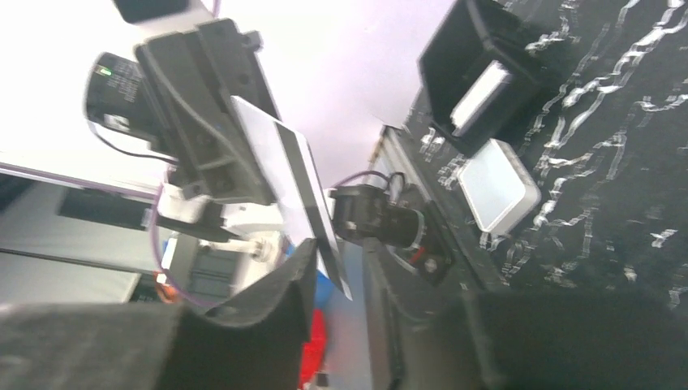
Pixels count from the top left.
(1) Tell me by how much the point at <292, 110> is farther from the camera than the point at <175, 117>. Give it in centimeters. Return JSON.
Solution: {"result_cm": 53.8}
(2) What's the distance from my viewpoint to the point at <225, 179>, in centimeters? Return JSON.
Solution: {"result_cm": 21.6}
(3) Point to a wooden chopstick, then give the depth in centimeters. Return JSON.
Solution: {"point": null, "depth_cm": null}
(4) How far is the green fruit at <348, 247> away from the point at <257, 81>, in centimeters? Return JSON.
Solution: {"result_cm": null}
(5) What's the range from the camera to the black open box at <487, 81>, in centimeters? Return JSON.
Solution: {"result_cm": 39.1}
